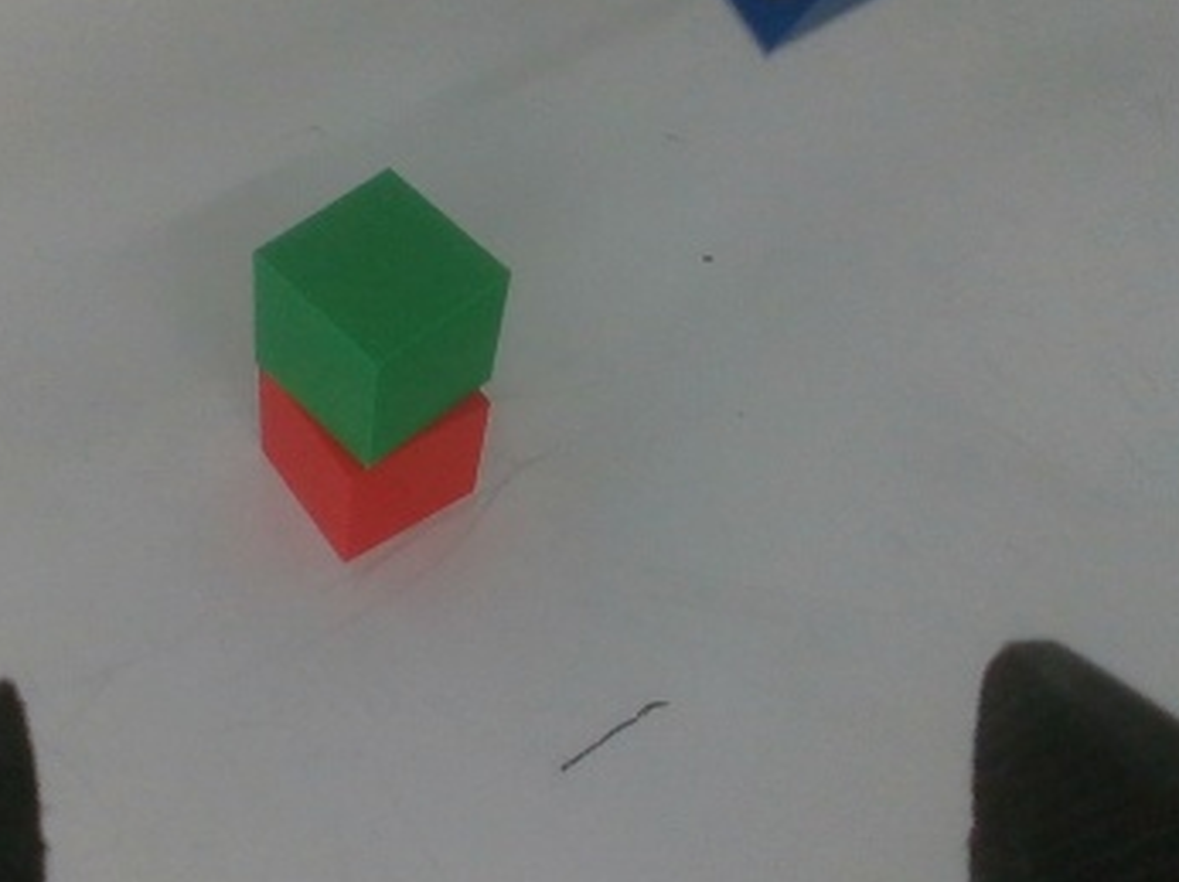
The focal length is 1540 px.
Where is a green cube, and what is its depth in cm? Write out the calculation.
Position in the image: (383, 287)
Edge pixels: (293, 394), (460, 228)
Span in pixels = √((460 - 293)² + (394 - 228)²) = 235 px
Real span ≈ 6.9 cm
Distance = focal length · real span / span in pixels = 1540 · 6.9 / 235 = 45.2 cm
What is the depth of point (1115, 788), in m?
0.096
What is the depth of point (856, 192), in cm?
59.4
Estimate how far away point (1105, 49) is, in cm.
65.0
